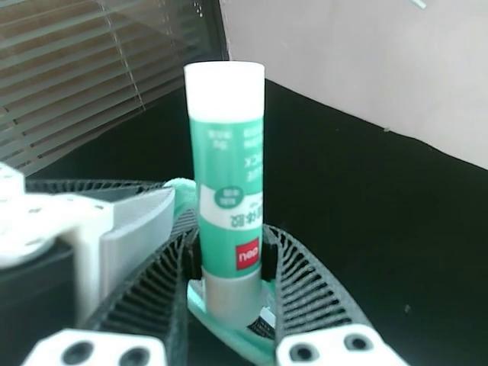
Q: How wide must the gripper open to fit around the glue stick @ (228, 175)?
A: 0.9 inches
